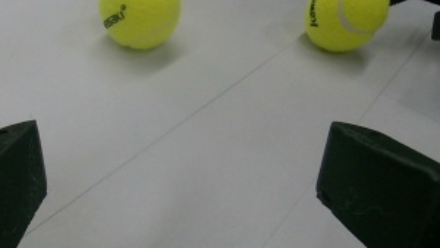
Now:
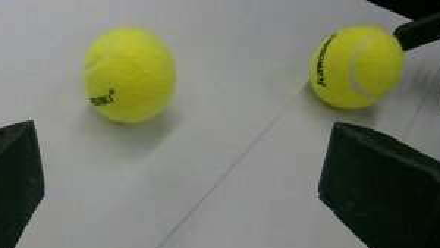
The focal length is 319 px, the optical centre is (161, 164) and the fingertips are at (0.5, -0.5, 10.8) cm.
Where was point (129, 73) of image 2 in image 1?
out of view
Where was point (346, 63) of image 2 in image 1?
[336, 1]
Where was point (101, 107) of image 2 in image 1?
[113, 28]
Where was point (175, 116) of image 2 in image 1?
[178, 49]
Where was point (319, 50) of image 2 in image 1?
out of view
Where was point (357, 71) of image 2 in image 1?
[345, 7]
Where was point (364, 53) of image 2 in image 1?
out of view
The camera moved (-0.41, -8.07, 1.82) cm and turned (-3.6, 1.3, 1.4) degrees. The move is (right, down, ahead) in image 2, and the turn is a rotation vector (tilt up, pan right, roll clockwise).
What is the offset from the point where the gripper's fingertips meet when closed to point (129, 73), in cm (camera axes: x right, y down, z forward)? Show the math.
Match in image 1: out of view, so can't triangulate
Depth ~ 19.8 cm
Right of the camera = (x - centre x) * depth / focal length = (129 - 161) * 19.8 / 319 = -2.0 cm
Down from the camera = (y - centre y) * depth / focal length = (73 - 164) * 19.8 / 319 = -5.6 cm
From the fingertips = (right, down, depth) - fingertips = (-2.0, -5.6, 19.8) - (0.5, -0.5, 10.8) = (-2.5, -5.1, 9.0) cm
Is that point where the fingertips would close? no
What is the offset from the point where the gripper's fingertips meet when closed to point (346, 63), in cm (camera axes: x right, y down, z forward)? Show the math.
Match in image 1: (336, 1)
Lens distortion: small
Without the rotation = (336, 1) rotated by (3.6, -1.3, -1.4) degrees = (328, -27)
Disparity in y = -27 - 63 = -90 px
Pixels from centre = -27 - 164 = -191 px
Depth = (focal length * move down - pixels from centre * move ahead) / disparity = (319 * (-8.07) - (-191) * 1.82) / (-90) = (-2574.33 - (-347.62)) / (-90) = -2226.71 / (-90) = 24.7 cm
Right of the camera ~ 14.5 cm
Down from the camera ~ -7.9 cm
From the fingertips = (right, down, depth) - fingertips = (14.5, -7.9, 24.7) - (0.5, -0.5, 10.8) = (14.0, -7.4, 13.9) cm
Is that point where the fingertips would close? no
